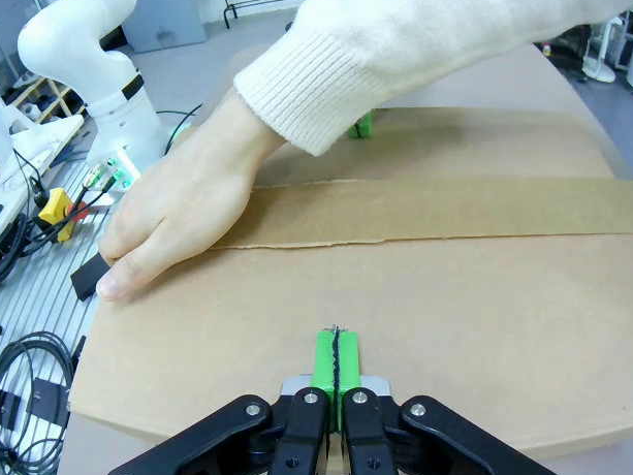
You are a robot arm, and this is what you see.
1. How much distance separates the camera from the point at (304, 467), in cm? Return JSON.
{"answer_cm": 7.7}
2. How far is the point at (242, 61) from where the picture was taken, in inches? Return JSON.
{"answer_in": 25.2}
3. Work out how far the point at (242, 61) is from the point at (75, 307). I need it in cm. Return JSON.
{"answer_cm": 52.5}
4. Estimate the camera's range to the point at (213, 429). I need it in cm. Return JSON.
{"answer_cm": 8.8}
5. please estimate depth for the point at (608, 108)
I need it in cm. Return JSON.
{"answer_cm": 187.8}
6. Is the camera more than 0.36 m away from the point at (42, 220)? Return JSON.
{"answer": true}
